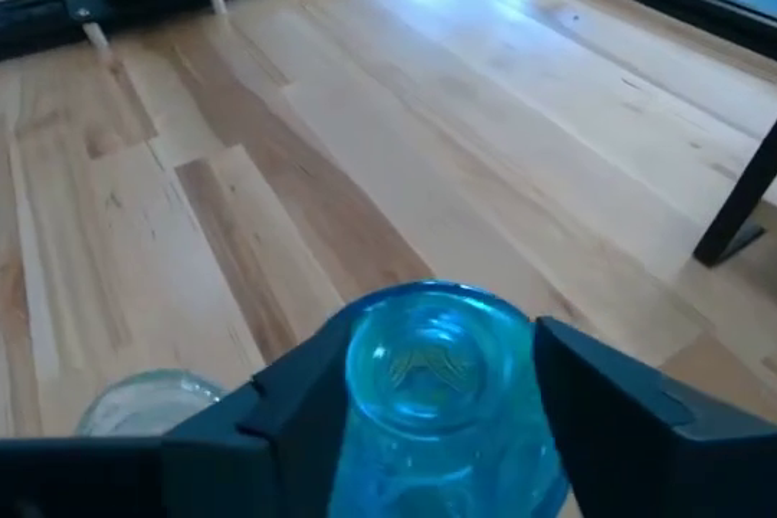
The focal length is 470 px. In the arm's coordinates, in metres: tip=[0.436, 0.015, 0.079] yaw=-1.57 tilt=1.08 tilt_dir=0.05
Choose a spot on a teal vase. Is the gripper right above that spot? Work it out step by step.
Teal vase: pixel (438, 377)
Where the gripper would land: (445, 339)
Error right in the picture ~ -0.002 m
Error up in the picture ~ -0.009 m
Picture right, in the arm's axes = (cos(yaw), sin(yaw)) = (cos(-1.57), sin(-1.57)) = (0.001, -1.000)
Picture up, in the arm's axes = (-sin(yaw), cos(yaw)) = (1.000, 0.001)
Move = error right * picture right + error up * picture up = -0.002 * (0.001, -1.000) + (-0.009) * (1.000, 0.001) = (-0.009, 0.002) m
New position = tip + move = (0.436, 0.015) + (-0.009, 0.002) = (0.427, 0.017) m
Length of the move = sqrt((-0.009)**2 + 0.002**2) = 0.009 m
Lined up (within 0.02 m)? 0.009 < 0.02, so yes
